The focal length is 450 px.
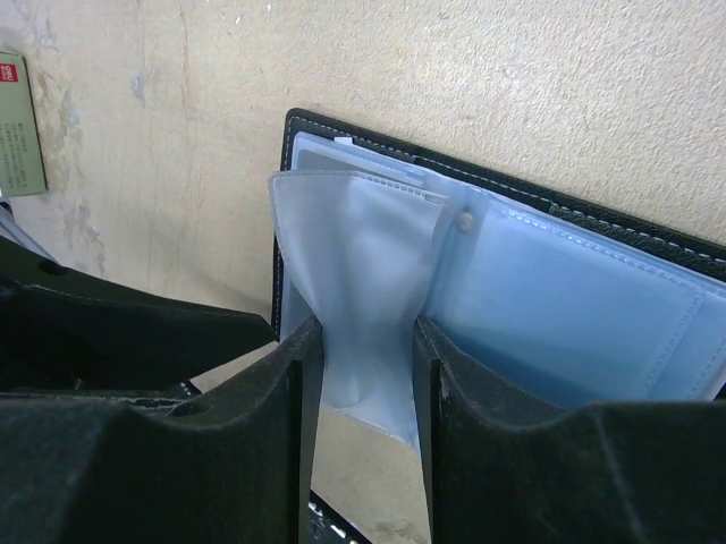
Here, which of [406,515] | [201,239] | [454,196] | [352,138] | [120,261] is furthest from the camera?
[120,261]

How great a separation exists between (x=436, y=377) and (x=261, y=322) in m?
0.097

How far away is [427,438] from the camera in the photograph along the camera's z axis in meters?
0.102

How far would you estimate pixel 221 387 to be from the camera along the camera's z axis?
3.47 inches

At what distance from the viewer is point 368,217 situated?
0.137m

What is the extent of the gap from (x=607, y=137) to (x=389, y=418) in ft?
0.384

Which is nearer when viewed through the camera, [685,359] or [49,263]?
[685,359]

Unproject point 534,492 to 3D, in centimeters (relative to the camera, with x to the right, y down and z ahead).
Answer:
(1.7, 2.2, 4.5)

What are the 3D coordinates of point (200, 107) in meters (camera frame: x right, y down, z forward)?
(-0.079, -0.080, 0.206)

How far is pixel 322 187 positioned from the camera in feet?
0.466

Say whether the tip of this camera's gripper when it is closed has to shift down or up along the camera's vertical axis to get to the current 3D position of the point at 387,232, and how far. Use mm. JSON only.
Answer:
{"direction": "up", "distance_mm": 29}

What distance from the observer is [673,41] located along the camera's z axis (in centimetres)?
9.1

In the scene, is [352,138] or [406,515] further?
[406,515]

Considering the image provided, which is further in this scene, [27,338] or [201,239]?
[201,239]

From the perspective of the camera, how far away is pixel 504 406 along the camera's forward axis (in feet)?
0.246

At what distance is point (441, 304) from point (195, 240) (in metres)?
0.161

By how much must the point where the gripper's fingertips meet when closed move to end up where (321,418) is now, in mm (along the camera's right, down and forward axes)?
(-22, 50, 60)

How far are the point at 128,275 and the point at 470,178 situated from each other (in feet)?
0.924

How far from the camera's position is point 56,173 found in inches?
14.34

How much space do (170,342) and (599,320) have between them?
146mm

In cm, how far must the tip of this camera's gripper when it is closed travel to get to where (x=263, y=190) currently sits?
8.1

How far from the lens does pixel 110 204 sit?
306mm

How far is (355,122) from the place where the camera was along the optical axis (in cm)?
15.0

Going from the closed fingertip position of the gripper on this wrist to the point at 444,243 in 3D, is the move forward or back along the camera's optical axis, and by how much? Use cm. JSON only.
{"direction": "back", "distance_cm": 2.1}

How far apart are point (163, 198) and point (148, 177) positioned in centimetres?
1.9

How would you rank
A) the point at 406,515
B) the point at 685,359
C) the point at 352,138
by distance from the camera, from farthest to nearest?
the point at 406,515 > the point at 352,138 > the point at 685,359

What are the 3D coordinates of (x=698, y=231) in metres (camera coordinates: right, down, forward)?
(0.072, -0.010, 0.097)
